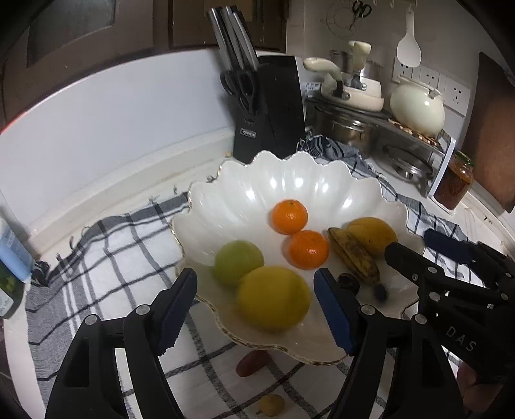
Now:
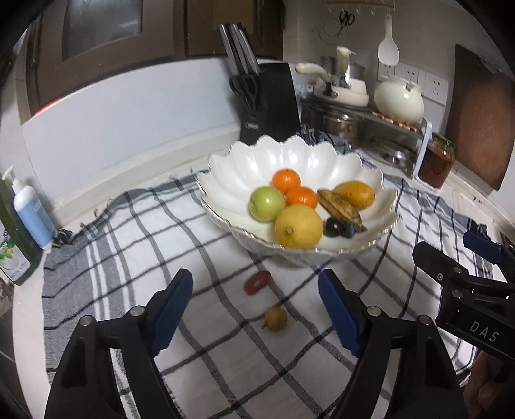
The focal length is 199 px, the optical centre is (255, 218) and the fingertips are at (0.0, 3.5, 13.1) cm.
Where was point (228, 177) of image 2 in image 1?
[217, 210]
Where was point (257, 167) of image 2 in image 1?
[253, 193]
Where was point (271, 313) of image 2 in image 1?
[266, 404]
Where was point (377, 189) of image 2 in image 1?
[399, 231]
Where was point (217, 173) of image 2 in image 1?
[202, 207]
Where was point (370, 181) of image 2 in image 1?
[392, 218]
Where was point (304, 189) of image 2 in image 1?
[313, 236]
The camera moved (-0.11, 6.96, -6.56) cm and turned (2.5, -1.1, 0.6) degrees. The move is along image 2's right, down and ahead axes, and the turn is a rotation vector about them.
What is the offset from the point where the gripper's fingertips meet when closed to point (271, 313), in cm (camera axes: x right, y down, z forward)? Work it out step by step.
Same point in image 1: (266, 404)
Lens distortion: too large to triangulate
Depth ≈ 16.9 cm
Right of the camera ≈ 1.5 cm
Down from the camera ≈ 8.8 cm
Offset = (right, down, depth) − fingertips = (1.5, 8.8, 16.9) − (0.0, 3.5, 13.1) = (1.5, 5.3, 3.8) cm
If I closed now, would that point be between the fingertips? no
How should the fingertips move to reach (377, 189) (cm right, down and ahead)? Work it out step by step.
Same point in image 1: (399, 231)
Lens distortion: too large to triangulate
Depth ≈ 27.0 cm
Right of the camera ≈ 19.4 cm
Down from the camera ≈ -4.8 cm
Offset = (right, down, depth) − fingertips = (19.4, -4.8, 27.0) − (0.0, 3.5, 13.1) = (19.4, -8.3, 13.9) cm
If I closed now, would that point be between the fingertips? no
